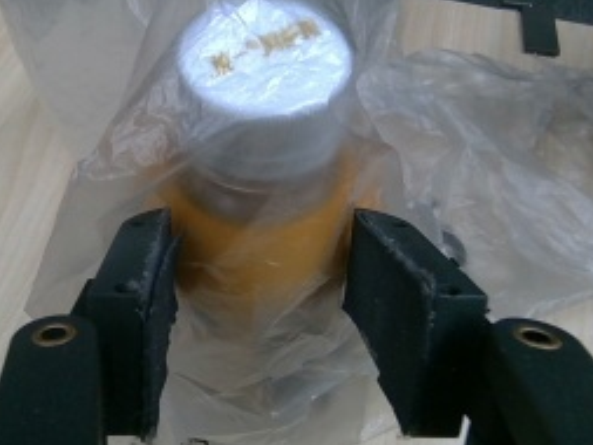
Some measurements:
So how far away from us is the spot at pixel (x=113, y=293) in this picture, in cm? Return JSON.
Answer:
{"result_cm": 6.6}
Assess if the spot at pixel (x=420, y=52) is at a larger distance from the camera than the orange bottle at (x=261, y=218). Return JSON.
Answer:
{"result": true}
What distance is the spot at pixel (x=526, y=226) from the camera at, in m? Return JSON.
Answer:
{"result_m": 0.266}
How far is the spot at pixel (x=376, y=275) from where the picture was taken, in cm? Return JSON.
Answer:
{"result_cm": 9.1}
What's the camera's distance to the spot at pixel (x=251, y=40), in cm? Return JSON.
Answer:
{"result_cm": 7.1}
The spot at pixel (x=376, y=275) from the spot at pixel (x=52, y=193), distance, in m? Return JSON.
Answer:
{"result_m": 0.219}
